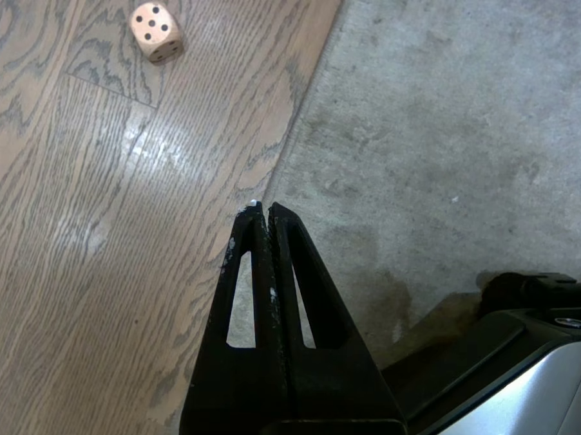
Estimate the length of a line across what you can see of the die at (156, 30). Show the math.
Physical size ≈ 4.9 cm
Endpoints: (136, 40), (175, 21)
Size in the image = √((175 - 136)² + (40 - 21)²) = 43 px
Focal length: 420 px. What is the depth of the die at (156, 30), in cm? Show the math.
Depth = focal length · physical size / size in the image = 420 · 4.9 / 43 = 47.9 cm
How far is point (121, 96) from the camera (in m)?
0.525
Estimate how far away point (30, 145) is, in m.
0.533
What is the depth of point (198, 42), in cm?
51.6
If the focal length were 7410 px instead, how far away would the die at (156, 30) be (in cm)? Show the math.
Depth = focal length · physical size / size in the image = 7410 · 4.9 / 43 = 844.4 cm
